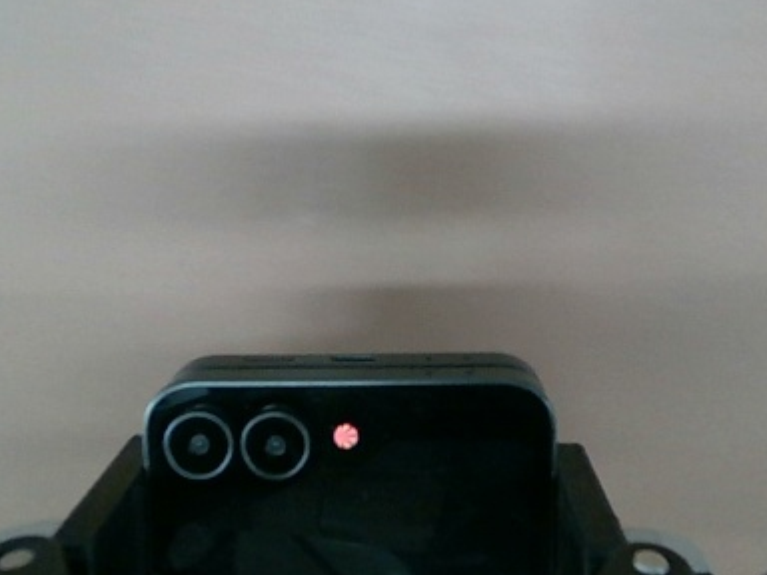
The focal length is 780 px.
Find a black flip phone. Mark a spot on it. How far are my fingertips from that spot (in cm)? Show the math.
Where the fingertips would meet: at (357, 469), depth ~ 16.4 cm
Black flip phone: at (344, 498), depth ~ 13.1 cm
Ahead = object depth - fingertip depth = 13.1 - 16.4 = -3.3 cm
Right of the fingertips ~ 0.0 cm
Down from the fingertips ~ -0.8 cm
Total distance = sqrt(ahead**2 + right**2 + down**2) = sqrt((-3.3)**2 + 0.0**2 + (-0.8)**2) = 3.4 cm
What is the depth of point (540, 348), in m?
0.252
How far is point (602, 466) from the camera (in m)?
0.257
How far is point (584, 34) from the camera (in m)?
0.238
